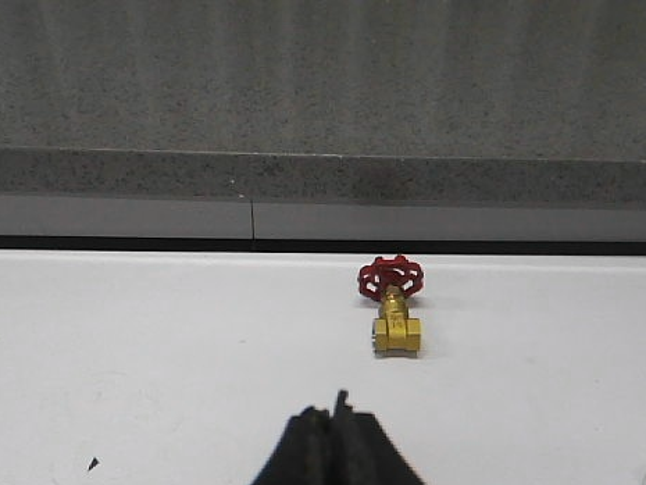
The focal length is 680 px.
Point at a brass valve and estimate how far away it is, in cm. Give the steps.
Location: (386, 281)
Endpoints: (391, 260), (391, 350)
Size in pixels = 350 - 260 = 90 px
Physical size ≈ 7.1 cm
Distance = focal length × physical size / size in pixels = 680 × 7.1 / 90 = 53.6 cm
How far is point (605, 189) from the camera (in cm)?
55.2
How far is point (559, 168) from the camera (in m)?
0.54
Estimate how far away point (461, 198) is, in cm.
56.1
